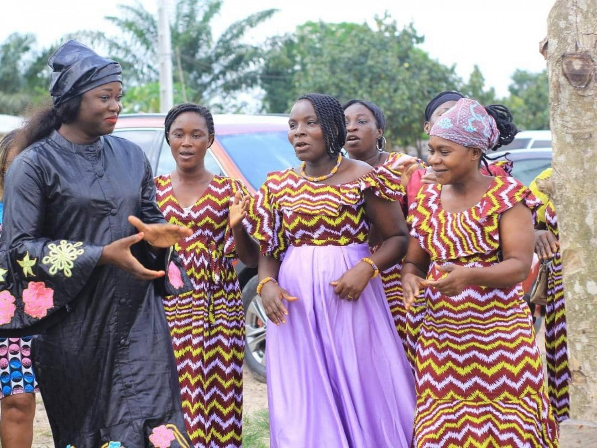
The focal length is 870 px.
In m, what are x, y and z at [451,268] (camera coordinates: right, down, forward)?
(0.64, 0.18, 3.63)

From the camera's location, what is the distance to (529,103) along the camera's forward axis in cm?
3089

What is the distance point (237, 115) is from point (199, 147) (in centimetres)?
269

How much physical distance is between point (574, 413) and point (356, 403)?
4.31ft

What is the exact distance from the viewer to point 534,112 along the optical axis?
30828 millimetres

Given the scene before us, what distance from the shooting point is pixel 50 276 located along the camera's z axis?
135 inches

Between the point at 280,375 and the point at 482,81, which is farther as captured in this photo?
the point at 482,81

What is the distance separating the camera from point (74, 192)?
354 cm

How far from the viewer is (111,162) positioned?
3.74 m

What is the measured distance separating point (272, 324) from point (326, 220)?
0.63 metres

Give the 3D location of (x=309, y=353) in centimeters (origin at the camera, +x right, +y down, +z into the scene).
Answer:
(6, 65, 439)

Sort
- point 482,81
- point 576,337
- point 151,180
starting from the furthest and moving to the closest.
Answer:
point 482,81 > point 151,180 > point 576,337

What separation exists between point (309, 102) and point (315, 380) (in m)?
1.42

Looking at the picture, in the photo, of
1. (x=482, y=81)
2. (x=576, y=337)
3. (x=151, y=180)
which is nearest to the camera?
(x=576, y=337)

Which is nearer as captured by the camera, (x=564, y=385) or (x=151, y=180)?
(x=151, y=180)

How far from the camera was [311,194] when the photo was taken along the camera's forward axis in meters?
4.44

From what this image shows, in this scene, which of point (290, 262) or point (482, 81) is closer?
point (290, 262)

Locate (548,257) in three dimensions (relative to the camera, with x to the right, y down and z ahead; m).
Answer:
(1.30, 0.17, 4.51)

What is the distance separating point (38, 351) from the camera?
364cm

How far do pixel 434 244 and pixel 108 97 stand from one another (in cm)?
161

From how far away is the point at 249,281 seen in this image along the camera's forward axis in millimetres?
6949

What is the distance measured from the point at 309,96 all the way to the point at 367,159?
0.95 m

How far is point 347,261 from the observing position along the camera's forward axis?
442cm
